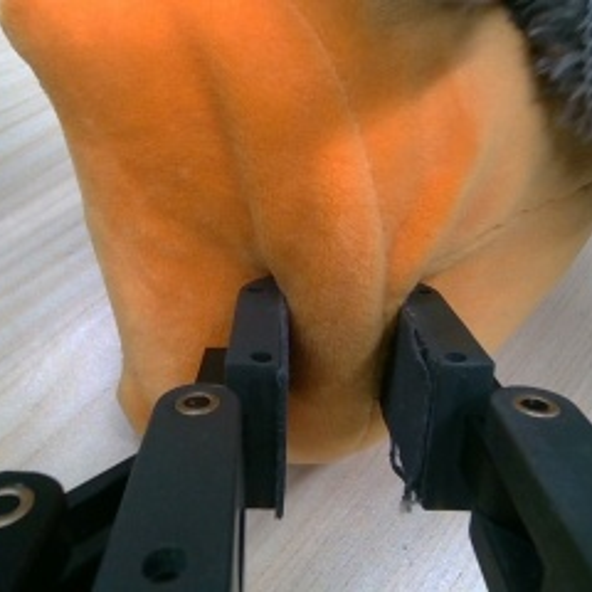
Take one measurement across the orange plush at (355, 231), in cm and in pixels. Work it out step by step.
Real size: about 10.1 cm
Opposite edges: (92, 231), (588, 231)
Size in pixels = 588 - 92 = 496 px
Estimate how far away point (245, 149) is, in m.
0.082
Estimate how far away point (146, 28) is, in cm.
7.7
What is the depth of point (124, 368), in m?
0.131
